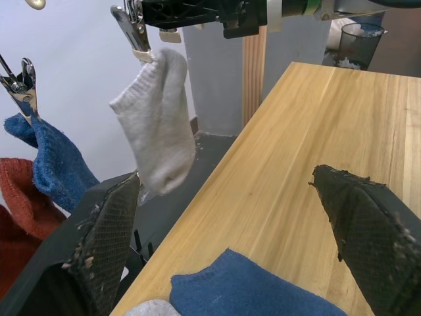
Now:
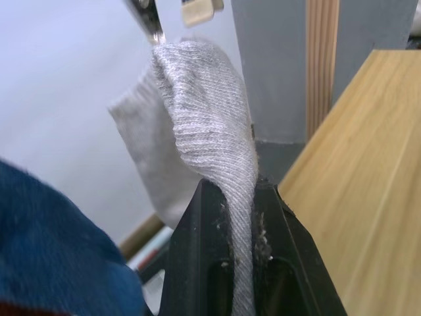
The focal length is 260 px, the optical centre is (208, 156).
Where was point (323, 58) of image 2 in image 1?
[255, 65]
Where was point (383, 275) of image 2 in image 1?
[284, 215]
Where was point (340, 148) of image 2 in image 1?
[264, 135]
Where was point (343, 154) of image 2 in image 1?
[266, 139]
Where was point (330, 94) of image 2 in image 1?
[260, 94]
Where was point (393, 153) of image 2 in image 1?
[298, 138]
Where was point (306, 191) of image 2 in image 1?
[239, 166]
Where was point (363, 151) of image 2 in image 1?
[279, 137]
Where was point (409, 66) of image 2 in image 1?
[314, 77]
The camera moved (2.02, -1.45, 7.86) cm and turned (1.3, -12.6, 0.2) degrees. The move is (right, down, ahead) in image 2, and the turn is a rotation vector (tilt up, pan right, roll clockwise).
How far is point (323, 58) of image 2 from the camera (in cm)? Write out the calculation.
In image 1: (255, 65)
Lens distortion: small
With the camera's turn undone = (255, 65) rotated by (-1.3, 12.6, -0.2) degrees = (317, 65)
Disparity in y = 65 - 58 = 7 px, too small to triangulate
Estimated depth: about 40.2 cm
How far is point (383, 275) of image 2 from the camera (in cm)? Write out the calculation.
In image 1: (284, 215)
Lens distortion: small
With the camera's turn undone = (284, 215) rotated by (-1.3, 12.6, -0.2) degrees = (352, 227)
Disparity in y = 227 - 275 = -48 px
Pixels from centre = 227 - 156 = 71 px
Depth = (focal length * move down - pixels from centre * move ahead) / disparity = (260 * (-1.45) - 71 * 7.86) / (-48) = (-377 - 558.06) / (-48) = -935.06 / (-48) = 19.5 cm
